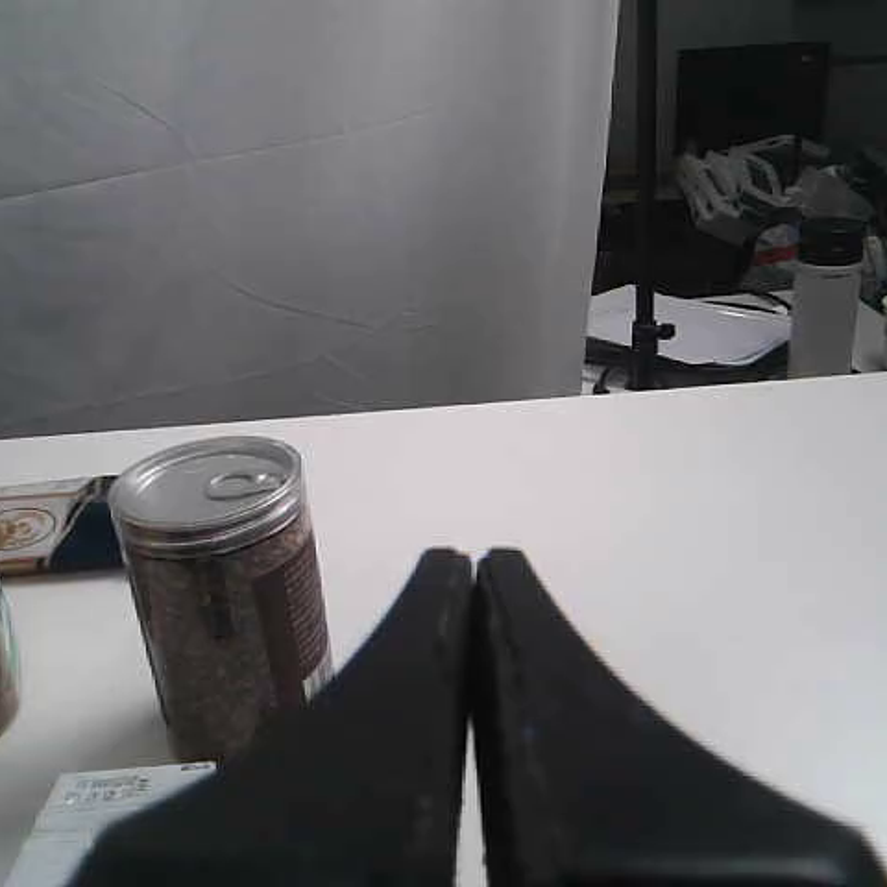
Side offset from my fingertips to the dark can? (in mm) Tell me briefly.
Close to 89 mm left.
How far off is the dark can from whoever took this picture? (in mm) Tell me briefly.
348 mm or so.
